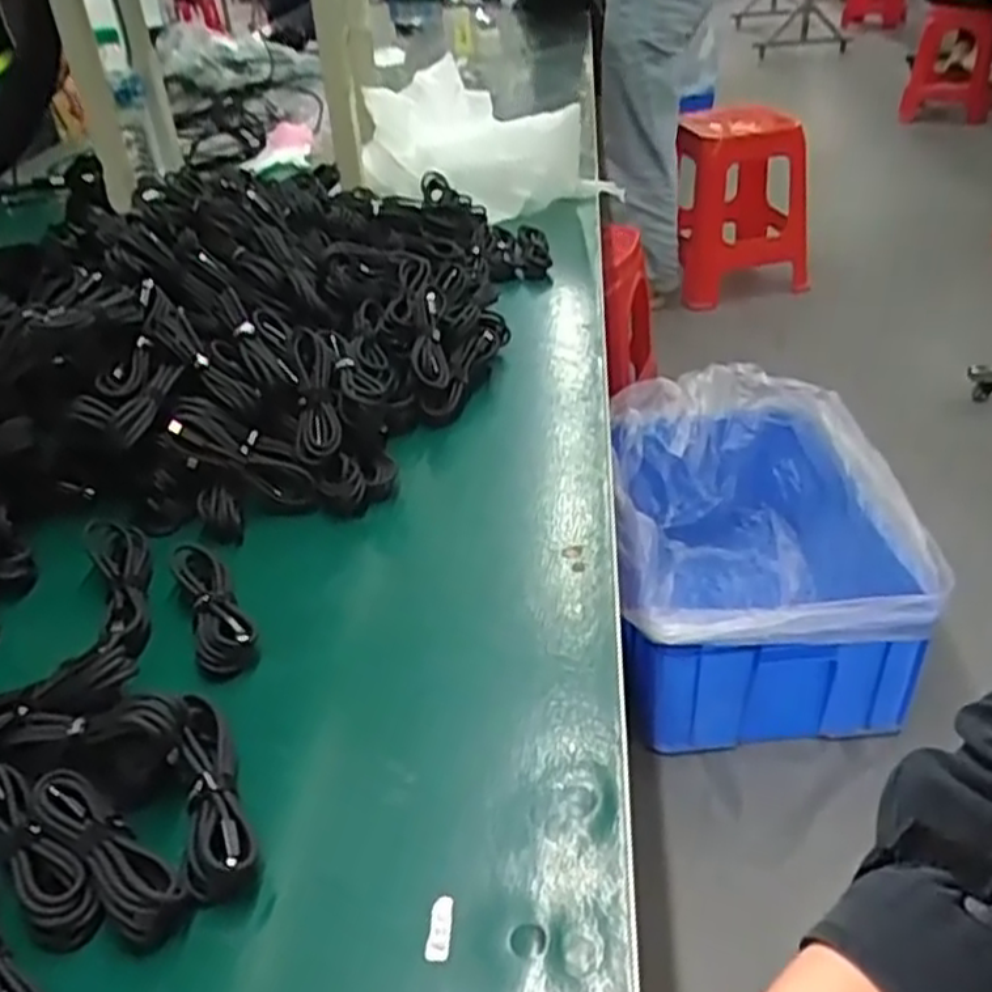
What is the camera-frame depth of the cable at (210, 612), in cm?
57.4
